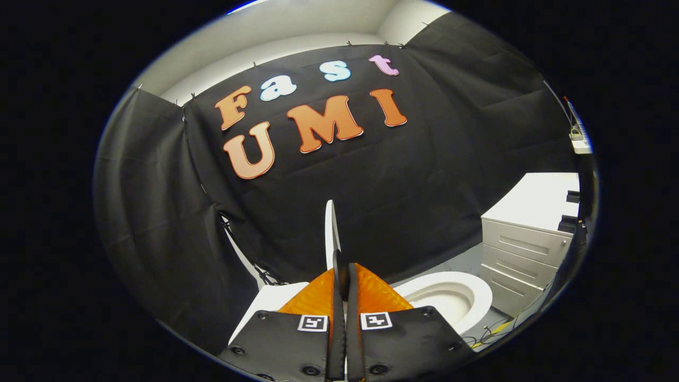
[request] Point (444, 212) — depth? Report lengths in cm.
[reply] 108.3
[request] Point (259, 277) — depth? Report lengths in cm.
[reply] 102.8
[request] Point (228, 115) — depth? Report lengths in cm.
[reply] 80.0
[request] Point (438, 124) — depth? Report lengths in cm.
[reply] 98.3
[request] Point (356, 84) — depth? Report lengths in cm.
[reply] 86.6
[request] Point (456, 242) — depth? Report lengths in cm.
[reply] 114.4
